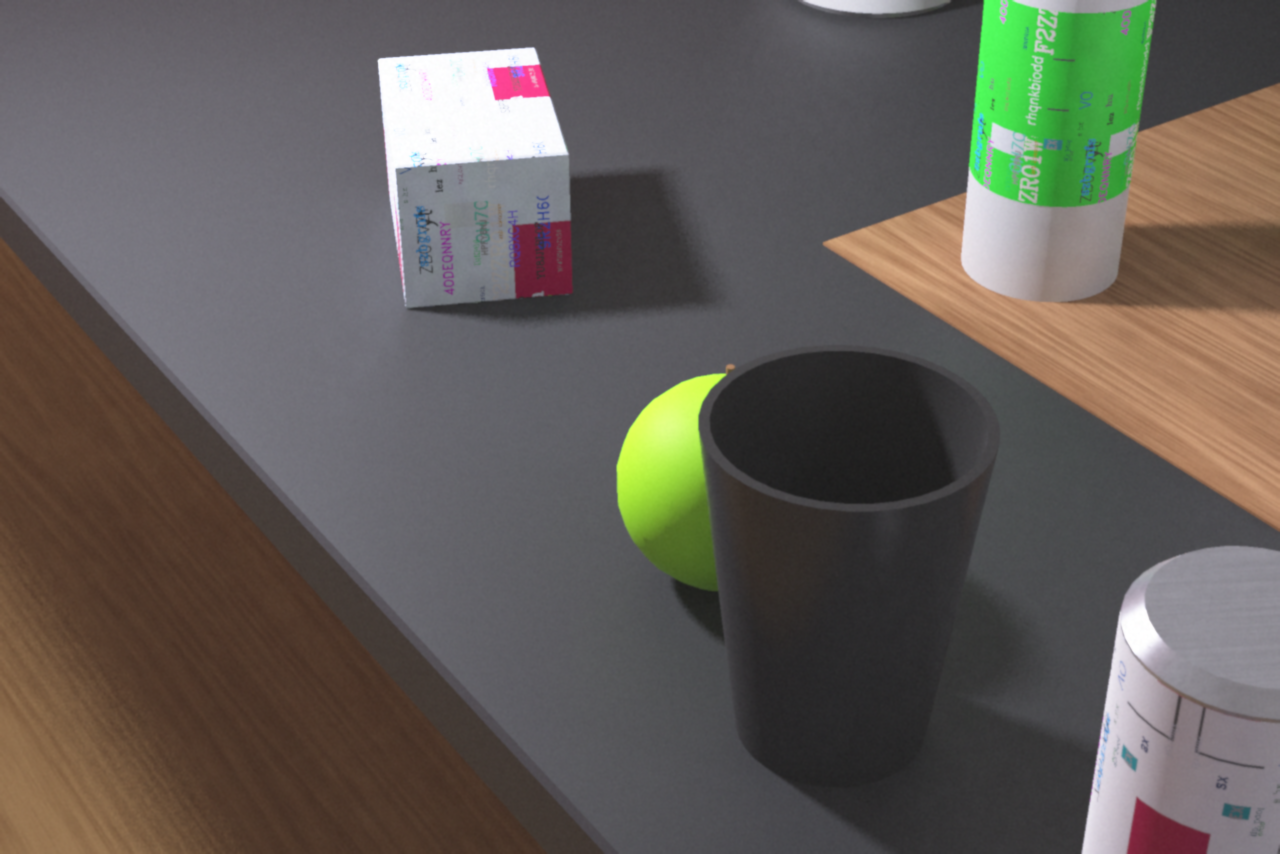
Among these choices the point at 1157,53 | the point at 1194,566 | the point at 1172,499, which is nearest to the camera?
the point at 1194,566

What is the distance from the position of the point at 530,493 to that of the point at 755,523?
178 mm

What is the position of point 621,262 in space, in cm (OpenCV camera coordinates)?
(-0.7, -6.4, 80.2)

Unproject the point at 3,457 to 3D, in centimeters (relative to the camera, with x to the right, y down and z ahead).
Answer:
(-55.4, 2.7, 178.6)

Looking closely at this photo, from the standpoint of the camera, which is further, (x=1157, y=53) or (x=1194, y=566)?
(x=1157, y=53)

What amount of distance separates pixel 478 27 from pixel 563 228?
268 millimetres

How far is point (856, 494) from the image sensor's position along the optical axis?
0.572 m

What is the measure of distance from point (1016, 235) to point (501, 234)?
0.626 ft

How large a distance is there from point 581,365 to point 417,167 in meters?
0.093

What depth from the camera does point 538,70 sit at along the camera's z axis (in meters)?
0.809

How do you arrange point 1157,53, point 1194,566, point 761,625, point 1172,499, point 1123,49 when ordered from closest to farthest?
point 1194,566
point 761,625
point 1172,499
point 1123,49
point 1157,53

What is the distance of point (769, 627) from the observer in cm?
52.7

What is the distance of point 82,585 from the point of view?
1.635 metres

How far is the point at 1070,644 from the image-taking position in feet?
1.990

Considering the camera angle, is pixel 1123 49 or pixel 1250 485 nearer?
pixel 1250 485

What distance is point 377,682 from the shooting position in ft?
5.034

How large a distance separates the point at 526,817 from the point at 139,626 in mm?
1074

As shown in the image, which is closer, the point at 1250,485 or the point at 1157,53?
the point at 1250,485

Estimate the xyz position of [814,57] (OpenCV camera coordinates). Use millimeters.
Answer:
(82, -174, 966)

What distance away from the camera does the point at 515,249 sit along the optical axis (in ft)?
2.513

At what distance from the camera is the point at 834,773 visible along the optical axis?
553 mm

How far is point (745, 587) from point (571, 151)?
39.7 centimetres

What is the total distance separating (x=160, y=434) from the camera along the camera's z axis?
71.44 inches
